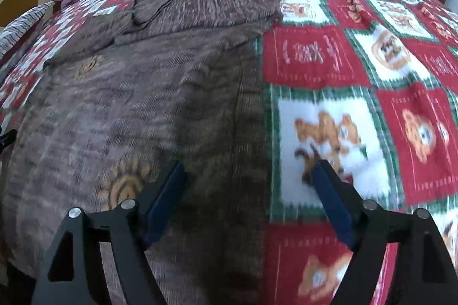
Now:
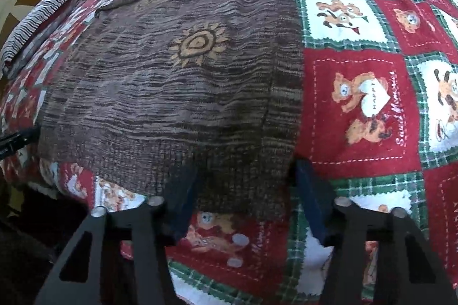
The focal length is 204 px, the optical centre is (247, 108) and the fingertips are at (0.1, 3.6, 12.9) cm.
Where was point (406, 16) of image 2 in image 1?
[417, 128]
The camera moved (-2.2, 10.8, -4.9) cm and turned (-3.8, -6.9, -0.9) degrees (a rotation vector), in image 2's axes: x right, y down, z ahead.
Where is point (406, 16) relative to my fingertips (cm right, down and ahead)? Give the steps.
In image 1: (417, 128)
Lens distortion: too large to triangulate
Depth ≈ 15.3 cm
Right of the camera ≈ 17.1 cm
Down from the camera ≈ -9.9 cm
From the fingertips = (right, down, depth) − fingertips = (17.1, -9.9, 15.3) − (0.1, 3.6, 12.9) = (17.0, -13.5, 2.4) cm
Between the fingers? no
